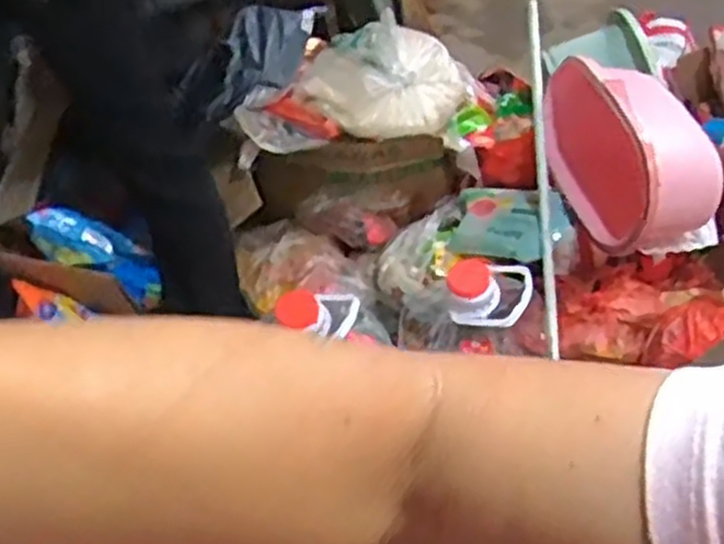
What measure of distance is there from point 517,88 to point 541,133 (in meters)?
0.29

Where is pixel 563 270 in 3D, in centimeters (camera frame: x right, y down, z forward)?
(37.3, -0.4, 153.6)

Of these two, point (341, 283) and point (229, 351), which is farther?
point (341, 283)

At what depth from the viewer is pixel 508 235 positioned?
1.54 metres

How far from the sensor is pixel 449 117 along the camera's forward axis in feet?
5.45

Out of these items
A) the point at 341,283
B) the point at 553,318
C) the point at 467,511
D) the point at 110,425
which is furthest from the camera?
the point at 341,283

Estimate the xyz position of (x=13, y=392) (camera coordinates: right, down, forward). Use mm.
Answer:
(-77, 27, 199)

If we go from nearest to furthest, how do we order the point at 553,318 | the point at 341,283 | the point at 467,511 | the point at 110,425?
the point at 110,425 < the point at 467,511 < the point at 553,318 < the point at 341,283

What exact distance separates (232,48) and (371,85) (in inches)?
10.02

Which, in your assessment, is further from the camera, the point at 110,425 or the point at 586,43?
the point at 586,43

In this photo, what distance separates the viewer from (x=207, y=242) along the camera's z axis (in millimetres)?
1665

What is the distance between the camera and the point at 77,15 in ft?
4.64

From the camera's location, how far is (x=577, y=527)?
22.4 centimetres

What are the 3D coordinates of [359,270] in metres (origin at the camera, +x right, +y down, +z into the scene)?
(-0.002, -0.002, 1.615)

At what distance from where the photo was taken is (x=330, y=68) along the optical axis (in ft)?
5.55

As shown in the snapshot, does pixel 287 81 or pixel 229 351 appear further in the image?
pixel 287 81

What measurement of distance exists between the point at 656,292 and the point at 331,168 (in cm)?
65.8

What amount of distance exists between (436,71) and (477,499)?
1.48 meters

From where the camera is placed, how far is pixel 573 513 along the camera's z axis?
0.23m

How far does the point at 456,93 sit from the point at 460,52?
461 mm

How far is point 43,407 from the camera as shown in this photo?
0.659ft

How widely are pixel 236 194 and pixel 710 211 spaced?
2.871 feet

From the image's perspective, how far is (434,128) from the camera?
1.64m
